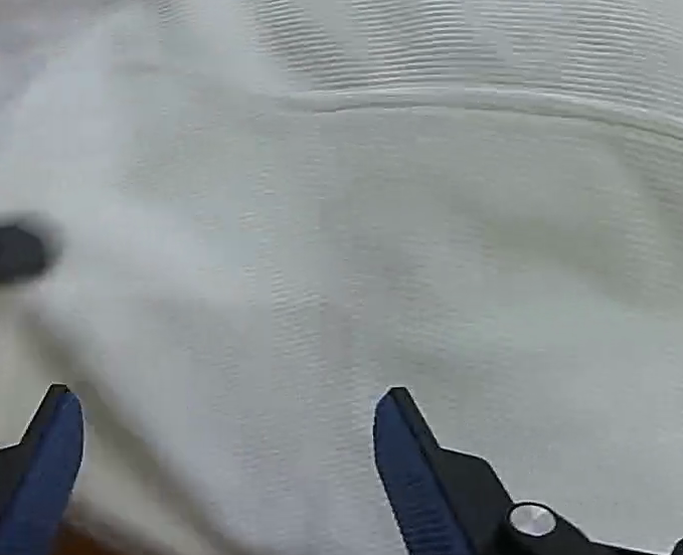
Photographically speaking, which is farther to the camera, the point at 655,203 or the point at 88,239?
the point at 88,239

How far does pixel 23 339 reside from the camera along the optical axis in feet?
0.841

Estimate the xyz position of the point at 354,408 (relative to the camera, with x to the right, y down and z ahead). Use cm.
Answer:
(0.5, 4.2, 19.8)

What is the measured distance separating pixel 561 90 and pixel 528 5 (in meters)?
0.042

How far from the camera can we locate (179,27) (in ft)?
0.919

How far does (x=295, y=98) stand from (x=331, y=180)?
0.043 m

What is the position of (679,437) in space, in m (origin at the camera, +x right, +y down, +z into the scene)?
(0.104, 0.048, 0.164)

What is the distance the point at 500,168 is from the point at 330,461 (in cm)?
11.1

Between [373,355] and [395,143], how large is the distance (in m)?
0.075

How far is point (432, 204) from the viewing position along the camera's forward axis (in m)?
0.206

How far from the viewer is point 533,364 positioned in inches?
7.19

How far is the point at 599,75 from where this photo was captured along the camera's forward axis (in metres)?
0.204

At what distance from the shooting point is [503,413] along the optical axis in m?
0.182

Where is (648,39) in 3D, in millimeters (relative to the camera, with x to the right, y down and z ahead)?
(121, -86, 205)

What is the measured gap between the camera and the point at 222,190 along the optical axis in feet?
0.788

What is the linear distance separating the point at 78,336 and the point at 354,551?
13.7 centimetres

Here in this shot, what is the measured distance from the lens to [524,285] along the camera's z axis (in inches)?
7.47

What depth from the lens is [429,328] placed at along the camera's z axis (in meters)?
0.195

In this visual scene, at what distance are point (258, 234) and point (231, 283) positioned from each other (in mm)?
20
